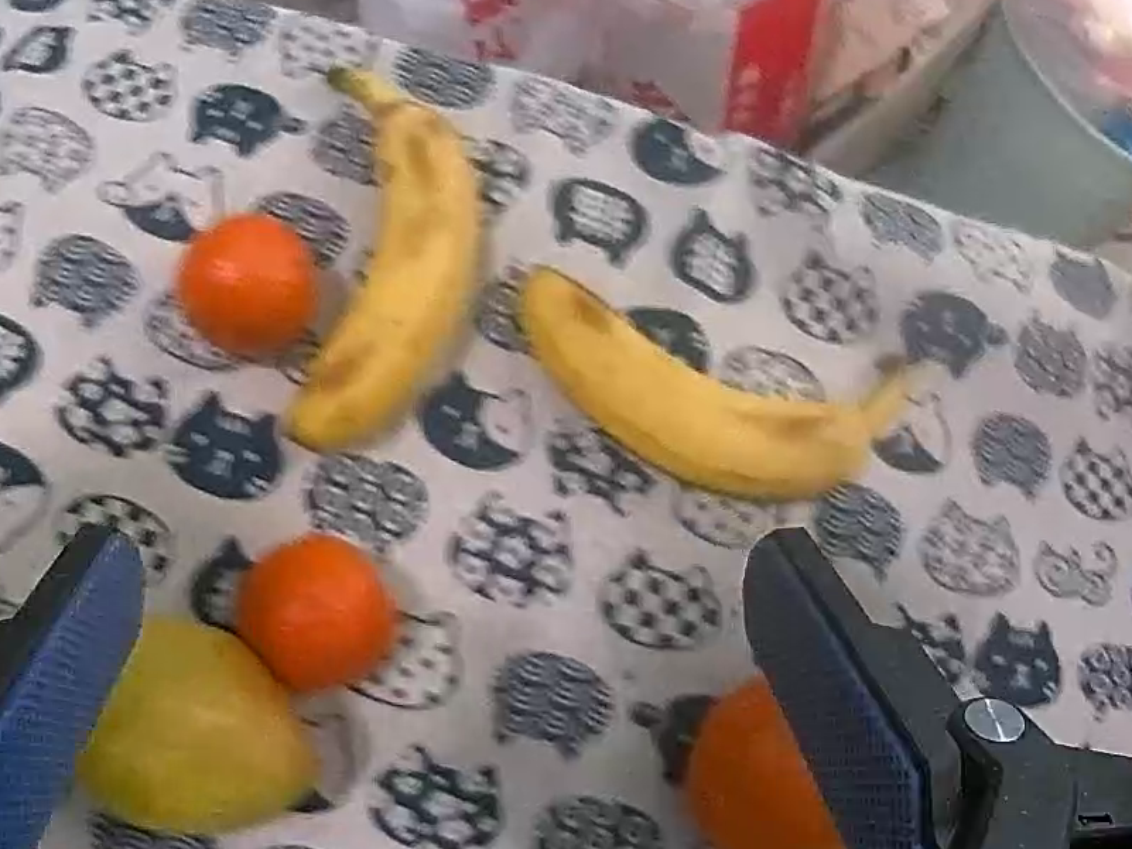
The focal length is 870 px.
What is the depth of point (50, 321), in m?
0.304
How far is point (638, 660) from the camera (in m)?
0.270
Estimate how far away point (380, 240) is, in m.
0.305
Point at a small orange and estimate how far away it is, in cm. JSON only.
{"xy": [313, 605], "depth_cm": 23.7}
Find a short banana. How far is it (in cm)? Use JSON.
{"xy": [745, 445], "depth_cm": 27.7}
